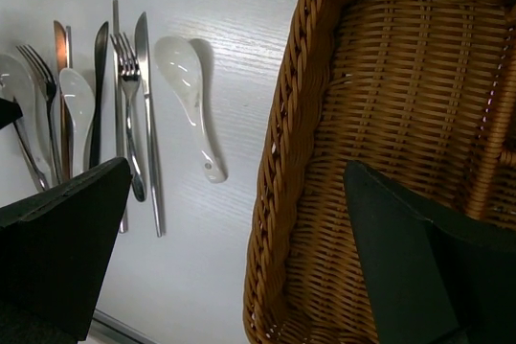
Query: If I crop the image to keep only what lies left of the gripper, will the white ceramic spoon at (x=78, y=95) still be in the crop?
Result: yes
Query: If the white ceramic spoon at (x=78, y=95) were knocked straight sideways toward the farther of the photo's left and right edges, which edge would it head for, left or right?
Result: right
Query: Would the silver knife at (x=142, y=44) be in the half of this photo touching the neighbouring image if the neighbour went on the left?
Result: yes
